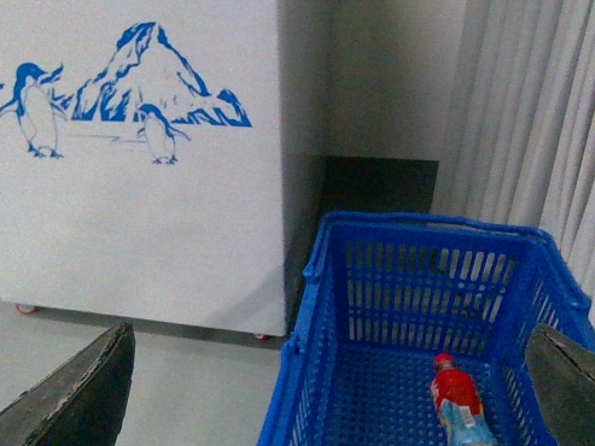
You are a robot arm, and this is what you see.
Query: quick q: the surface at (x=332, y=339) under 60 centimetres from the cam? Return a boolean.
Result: false
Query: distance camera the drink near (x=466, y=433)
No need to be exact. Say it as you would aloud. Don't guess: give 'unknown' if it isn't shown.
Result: sixty centimetres
